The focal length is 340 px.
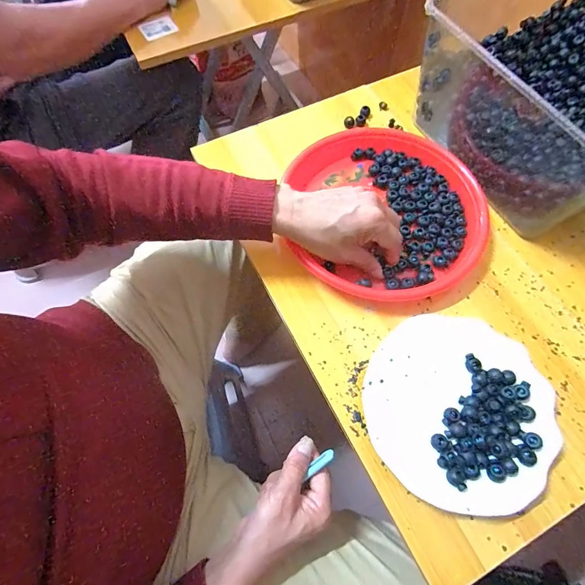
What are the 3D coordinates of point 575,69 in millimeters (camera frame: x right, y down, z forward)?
(397, -312, 498)

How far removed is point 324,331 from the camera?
39.1cm

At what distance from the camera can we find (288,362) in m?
0.876

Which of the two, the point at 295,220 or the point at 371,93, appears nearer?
the point at 295,220

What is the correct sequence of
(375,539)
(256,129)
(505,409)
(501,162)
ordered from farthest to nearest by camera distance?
(256,129)
(501,162)
(375,539)
(505,409)

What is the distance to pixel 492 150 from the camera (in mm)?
430

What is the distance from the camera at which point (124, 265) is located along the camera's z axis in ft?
1.572

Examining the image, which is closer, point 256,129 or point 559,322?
point 559,322

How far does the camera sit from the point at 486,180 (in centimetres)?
45.8

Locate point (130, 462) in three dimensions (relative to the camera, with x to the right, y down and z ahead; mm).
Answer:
(-173, 181, 357)

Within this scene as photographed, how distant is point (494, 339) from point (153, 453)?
1.276 ft

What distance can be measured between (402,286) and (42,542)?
0.441 m

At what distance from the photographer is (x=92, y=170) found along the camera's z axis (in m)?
0.316

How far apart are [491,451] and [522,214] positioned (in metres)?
0.284

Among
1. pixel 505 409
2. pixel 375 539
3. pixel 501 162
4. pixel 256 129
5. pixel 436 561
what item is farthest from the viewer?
pixel 256 129

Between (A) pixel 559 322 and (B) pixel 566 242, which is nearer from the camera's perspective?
(A) pixel 559 322

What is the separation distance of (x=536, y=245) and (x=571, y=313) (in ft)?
0.309

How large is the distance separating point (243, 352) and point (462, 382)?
0.607 meters

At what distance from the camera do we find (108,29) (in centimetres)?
61.2

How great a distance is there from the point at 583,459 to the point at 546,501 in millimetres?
60

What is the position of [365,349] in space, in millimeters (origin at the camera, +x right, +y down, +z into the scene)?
(81, 65, 381)

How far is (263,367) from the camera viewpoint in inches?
34.60

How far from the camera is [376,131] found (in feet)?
1.593
